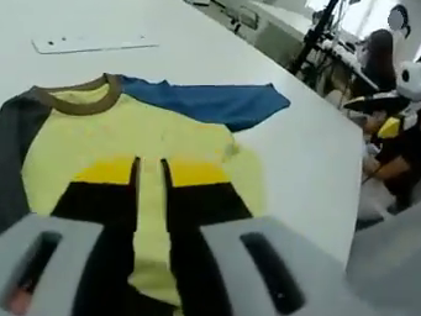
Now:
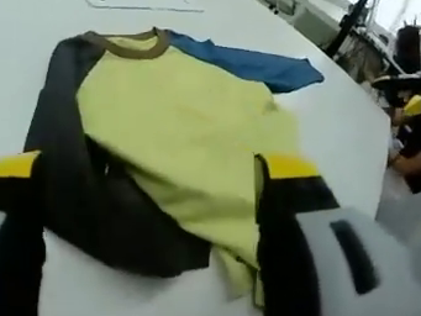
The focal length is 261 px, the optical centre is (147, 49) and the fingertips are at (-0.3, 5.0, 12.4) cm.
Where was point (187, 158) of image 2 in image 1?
[142, 225]
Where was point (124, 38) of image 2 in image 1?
[71, 91]
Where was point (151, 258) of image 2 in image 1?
out of view
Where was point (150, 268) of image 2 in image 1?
out of view
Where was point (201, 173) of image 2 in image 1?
[159, 240]
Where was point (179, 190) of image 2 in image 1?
[139, 259]
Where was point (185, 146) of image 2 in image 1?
[140, 211]
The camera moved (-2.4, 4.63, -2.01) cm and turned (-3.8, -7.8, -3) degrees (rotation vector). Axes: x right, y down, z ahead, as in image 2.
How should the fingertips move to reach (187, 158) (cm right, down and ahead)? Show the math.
Match in image 1: (142, 225)
Lens distortion: too large to triangulate
Estimated depth ≈ 23.1 cm
Right of the camera ≈ 3.8 cm
Down from the camera ≈ 10.4 cm
Offset = (right, down, depth) - fingertips = (3.8, 10.4, 23.1) - (-0.3, 5.0, 12.4) = (4.1, 5.4, 10.7) cm
Between the fingers? no
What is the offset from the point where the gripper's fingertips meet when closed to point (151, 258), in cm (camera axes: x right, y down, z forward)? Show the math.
Match in image 1: out of view, so can't triangulate
Estimated depth ≈ 14.9 cm
Right of the camera ≈ 0.3 cm
Down from the camera ≈ 15.7 cm
Offset = (right, down, depth) - fingertips = (0.3, 15.7, 14.9) - (-0.3, 5.0, 12.4) = (0.6, 10.7, 2.5) cm
Between the fingers? no
